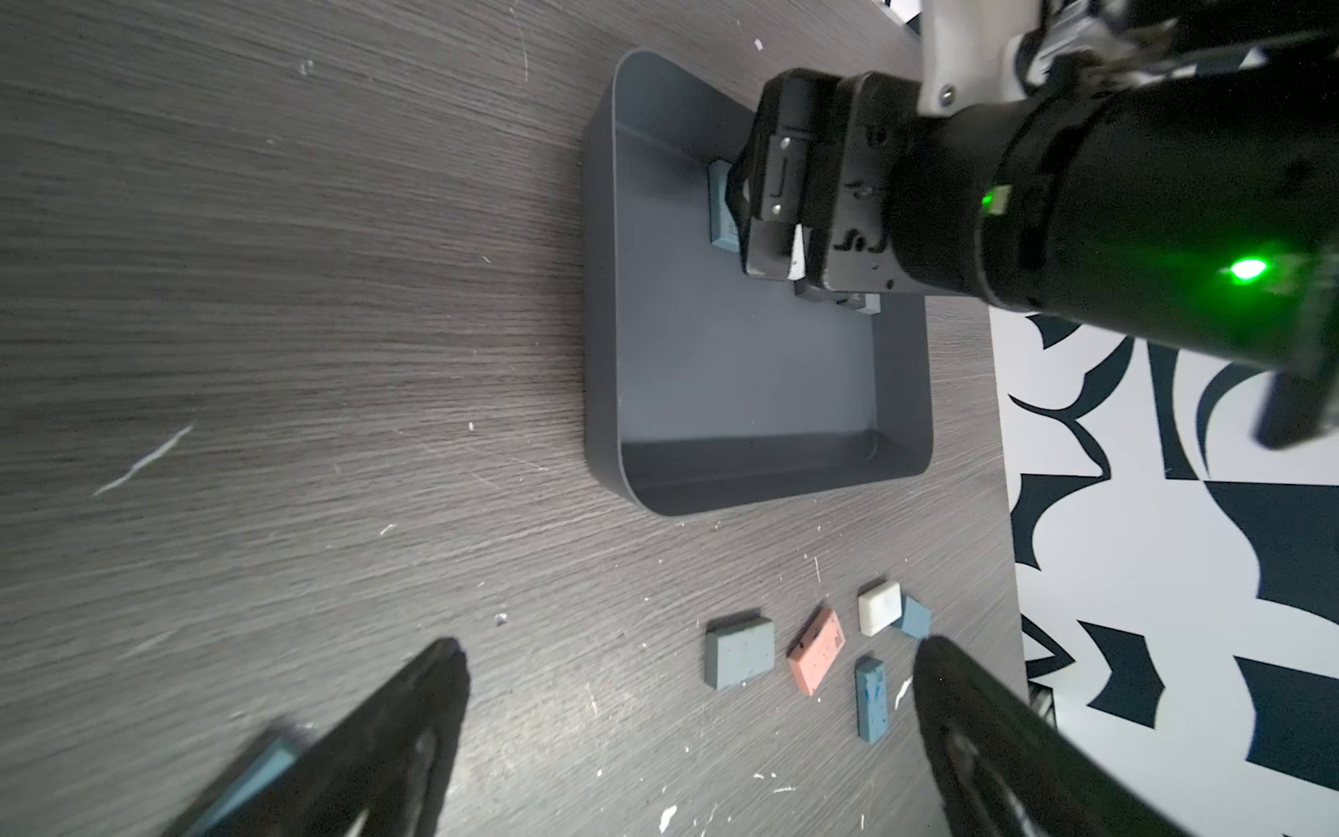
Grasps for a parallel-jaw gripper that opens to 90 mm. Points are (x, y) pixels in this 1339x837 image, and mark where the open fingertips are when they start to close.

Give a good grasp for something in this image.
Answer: [[786, 700], [834, 598]]

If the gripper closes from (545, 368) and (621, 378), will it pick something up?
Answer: Yes

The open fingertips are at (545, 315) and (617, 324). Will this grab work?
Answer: Yes

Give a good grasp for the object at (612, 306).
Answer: [[528, 305], [631, 317]]

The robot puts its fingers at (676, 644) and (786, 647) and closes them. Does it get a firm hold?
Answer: Yes

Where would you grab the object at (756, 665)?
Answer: [[736, 601], [736, 695]]

